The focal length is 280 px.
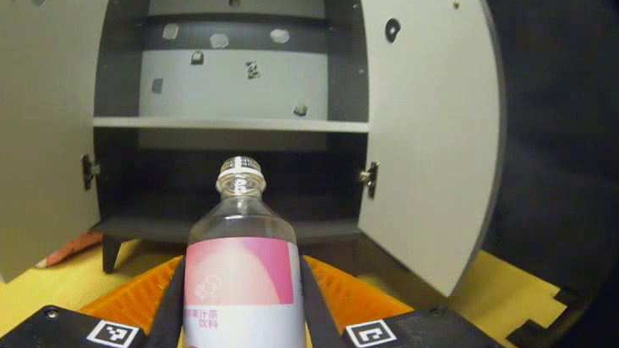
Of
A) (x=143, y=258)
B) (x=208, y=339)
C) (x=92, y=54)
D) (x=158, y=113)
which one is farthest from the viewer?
(x=158, y=113)

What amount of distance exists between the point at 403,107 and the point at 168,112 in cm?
53.1

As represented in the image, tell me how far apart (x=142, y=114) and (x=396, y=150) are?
0.578 metres

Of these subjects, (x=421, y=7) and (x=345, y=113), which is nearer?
(x=421, y=7)

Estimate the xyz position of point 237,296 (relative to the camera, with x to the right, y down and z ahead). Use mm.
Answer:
(-27, 60, 103)

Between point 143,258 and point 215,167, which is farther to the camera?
point 215,167

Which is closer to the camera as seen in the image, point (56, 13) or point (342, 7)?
point (56, 13)

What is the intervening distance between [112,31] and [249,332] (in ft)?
1.803

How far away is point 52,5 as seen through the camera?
0.147 meters

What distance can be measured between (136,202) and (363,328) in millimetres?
507

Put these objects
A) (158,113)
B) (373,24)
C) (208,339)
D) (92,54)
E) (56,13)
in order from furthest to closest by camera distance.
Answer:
1. (158,113)
2. (373,24)
3. (92,54)
4. (56,13)
5. (208,339)

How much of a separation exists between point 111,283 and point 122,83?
451mm

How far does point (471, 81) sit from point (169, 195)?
562mm

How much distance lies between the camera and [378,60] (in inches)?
14.75

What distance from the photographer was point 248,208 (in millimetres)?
131

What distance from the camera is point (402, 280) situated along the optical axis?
489 mm

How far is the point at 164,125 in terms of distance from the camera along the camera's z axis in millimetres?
337

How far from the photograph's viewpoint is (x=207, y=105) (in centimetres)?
59.9

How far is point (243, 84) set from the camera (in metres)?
0.608

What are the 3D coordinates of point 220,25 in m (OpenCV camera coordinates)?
(-0.204, -0.421, 0.560)

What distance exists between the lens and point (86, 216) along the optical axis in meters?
0.297

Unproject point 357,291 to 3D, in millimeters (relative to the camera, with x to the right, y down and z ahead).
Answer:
(25, 61, 114)

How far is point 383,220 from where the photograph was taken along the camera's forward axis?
1.252ft
